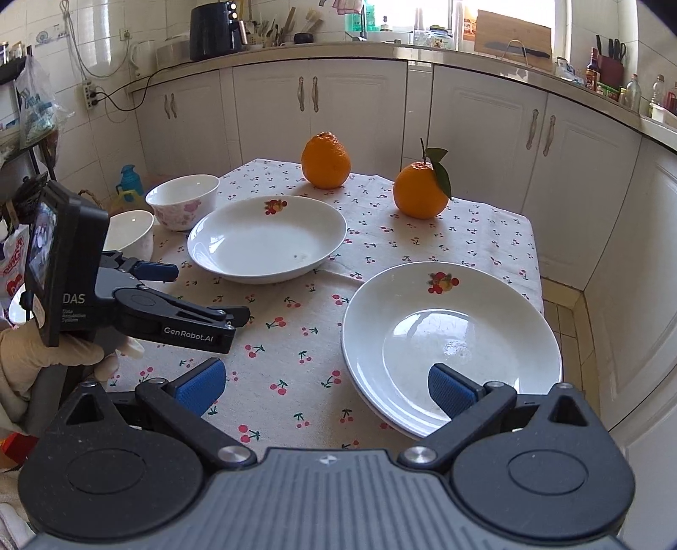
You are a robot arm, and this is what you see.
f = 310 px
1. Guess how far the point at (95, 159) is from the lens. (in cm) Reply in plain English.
The z-distance from the camera to the point at (95, 159) is 132.1 centimetres.
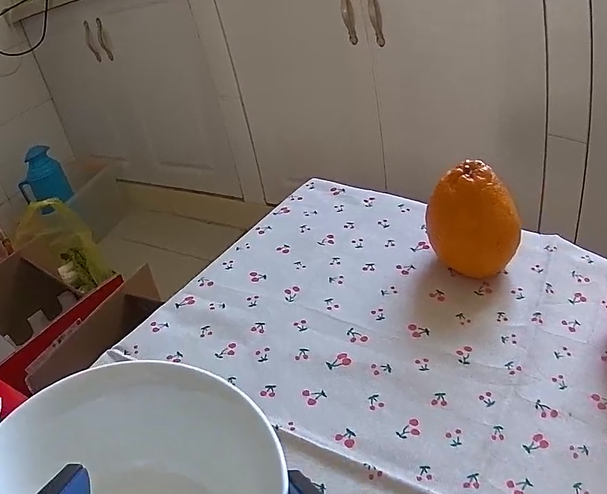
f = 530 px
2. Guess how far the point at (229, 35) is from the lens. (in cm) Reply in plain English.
The z-distance from the camera to the point at (229, 35) is 123.1 centimetres.
